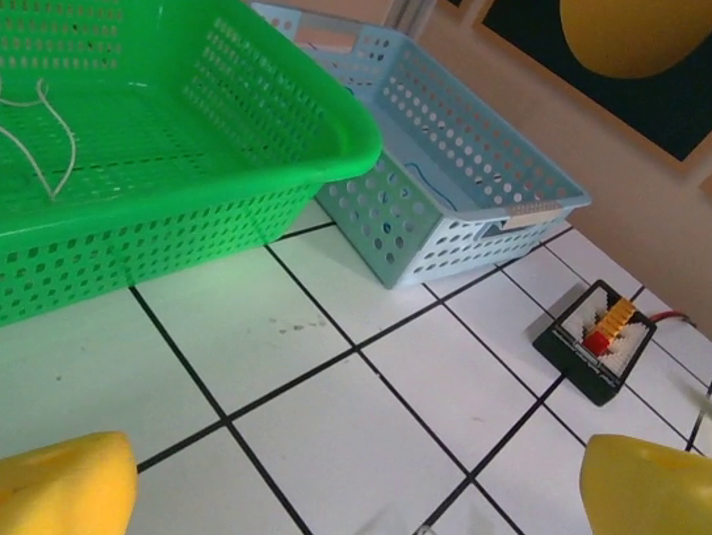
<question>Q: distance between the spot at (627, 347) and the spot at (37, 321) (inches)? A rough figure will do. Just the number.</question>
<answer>17</answer>
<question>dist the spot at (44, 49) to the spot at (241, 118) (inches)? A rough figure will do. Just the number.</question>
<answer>6</answer>
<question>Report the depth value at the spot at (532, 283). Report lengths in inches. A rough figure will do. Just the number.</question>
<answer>19</answer>
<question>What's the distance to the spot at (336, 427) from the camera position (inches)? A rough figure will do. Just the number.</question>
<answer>11</answer>
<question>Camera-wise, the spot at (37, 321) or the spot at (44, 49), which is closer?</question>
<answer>spot at (37, 321)</answer>
